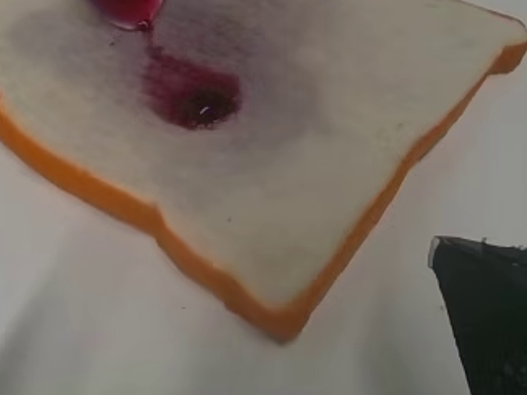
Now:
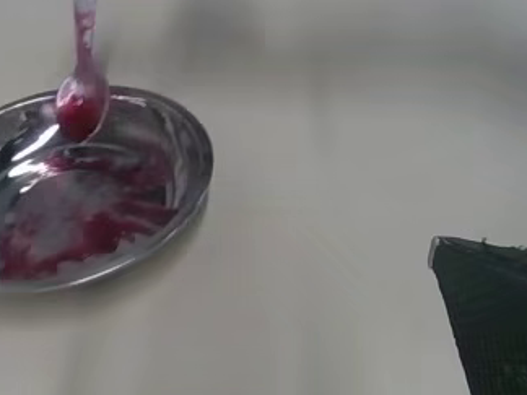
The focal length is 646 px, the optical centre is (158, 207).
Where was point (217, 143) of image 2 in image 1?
out of view
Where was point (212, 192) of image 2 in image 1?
out of view
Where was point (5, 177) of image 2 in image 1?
out of view
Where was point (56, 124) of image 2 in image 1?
out of view
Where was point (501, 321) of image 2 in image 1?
on the gripper
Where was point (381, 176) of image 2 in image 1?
out of view
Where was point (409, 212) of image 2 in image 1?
out of view
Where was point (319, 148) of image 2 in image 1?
out of view
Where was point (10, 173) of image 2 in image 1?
out of view
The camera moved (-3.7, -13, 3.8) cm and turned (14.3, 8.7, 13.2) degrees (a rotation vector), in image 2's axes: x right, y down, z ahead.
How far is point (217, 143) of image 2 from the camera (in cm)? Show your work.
Match in image 1: out of view, so can't triangulate
Depth ≈ 32.3 cm
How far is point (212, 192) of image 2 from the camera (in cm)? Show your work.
Match in image 1: out of view, so can't triangulate
Depth ≈ 29.8 cm
